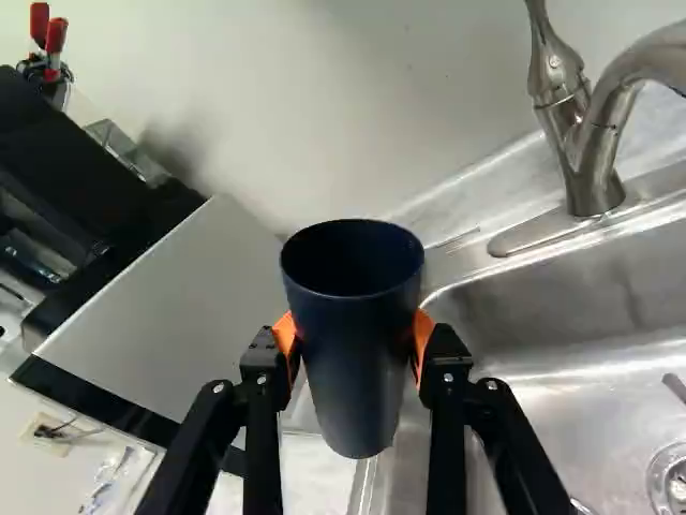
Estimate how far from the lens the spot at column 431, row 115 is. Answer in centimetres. Around 38 centimetres.
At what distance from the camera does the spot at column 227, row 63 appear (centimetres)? The spot at column 227, row 63 sits about 40 centimetres away.
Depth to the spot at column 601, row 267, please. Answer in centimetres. 31 centimetres from the camera.
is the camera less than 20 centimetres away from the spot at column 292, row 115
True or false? false
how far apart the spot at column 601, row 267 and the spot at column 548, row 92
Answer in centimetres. Roughly 21 centimetres.
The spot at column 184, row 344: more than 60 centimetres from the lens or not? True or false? false
